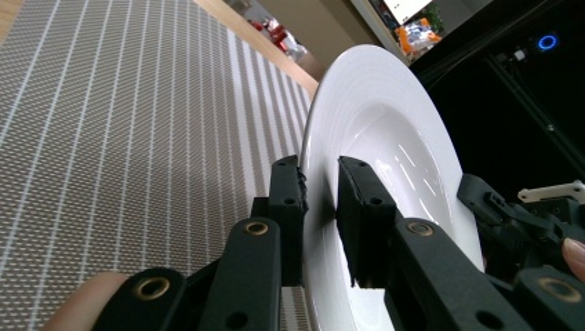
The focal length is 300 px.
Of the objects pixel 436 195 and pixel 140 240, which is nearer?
pixel 140 240

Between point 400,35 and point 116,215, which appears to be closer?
point 116,215

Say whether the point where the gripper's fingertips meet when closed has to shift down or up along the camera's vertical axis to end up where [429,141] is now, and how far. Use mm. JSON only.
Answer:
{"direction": "up", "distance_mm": 24}

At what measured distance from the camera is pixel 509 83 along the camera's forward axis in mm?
1341

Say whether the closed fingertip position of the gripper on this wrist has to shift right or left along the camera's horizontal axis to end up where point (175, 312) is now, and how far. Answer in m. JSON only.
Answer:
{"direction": "left", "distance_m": 0.030}

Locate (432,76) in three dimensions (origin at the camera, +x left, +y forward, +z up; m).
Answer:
(-0.726, 1.547, 0.464)

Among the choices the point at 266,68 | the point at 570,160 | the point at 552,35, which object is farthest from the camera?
the point at 552,35

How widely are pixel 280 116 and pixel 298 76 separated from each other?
136 mm

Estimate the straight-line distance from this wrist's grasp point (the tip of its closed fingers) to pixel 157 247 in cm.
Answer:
9.7

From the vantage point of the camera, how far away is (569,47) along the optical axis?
124.0 centimetres

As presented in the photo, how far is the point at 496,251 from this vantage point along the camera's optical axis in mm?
254

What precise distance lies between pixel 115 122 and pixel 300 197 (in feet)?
0.46

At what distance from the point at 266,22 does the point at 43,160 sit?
2518 millimetres

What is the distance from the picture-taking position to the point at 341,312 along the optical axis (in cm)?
9.1

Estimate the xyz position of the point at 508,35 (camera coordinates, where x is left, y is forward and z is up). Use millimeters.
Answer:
(-966, 1330, 586)

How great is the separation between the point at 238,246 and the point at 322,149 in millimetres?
53

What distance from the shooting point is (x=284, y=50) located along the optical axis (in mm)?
2438

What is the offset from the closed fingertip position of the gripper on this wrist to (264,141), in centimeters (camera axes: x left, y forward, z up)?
(3.7, 17.1, 3.1)

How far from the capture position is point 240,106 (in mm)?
281

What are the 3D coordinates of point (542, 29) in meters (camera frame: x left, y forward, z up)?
(-1.097, 1.304, 0.597)

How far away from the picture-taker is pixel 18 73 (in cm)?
14.3

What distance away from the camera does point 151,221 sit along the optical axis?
15.9 cm

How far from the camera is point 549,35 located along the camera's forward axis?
128.6 cm

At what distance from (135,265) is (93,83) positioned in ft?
0.35

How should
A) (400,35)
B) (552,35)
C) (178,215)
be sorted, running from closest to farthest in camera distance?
(178,215), (552,35), (400,35)

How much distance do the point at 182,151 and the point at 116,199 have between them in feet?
0.19

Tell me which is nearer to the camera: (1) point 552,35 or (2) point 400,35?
(1) point 552,35
